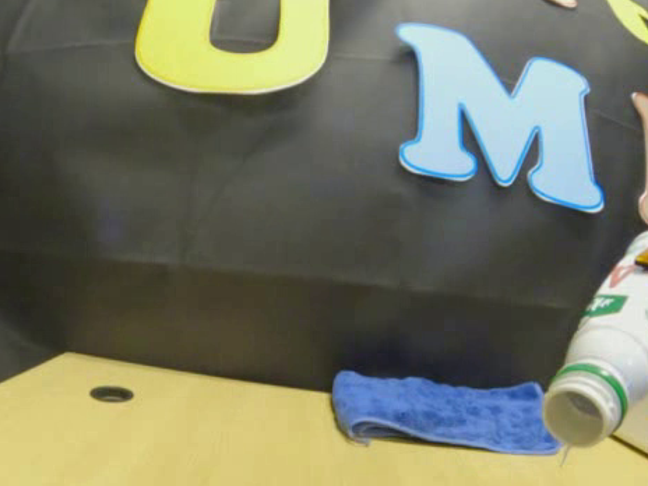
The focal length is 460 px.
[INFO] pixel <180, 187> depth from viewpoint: 62.5 centimetres
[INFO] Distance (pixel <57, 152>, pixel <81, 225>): 14.4 centimetres
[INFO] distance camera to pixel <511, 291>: 66.5 centimetres
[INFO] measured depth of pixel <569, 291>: 67.5 centimetres
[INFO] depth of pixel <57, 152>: 59.4 centimetres
